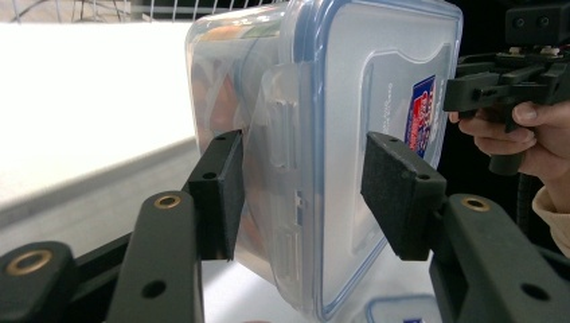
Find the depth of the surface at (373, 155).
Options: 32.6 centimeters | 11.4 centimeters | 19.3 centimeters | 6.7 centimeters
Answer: 11.4 centimeters
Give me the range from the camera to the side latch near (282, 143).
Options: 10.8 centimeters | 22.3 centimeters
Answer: 10.8 centimeters
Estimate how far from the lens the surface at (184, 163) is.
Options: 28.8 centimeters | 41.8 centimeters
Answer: 41.8 centimeters
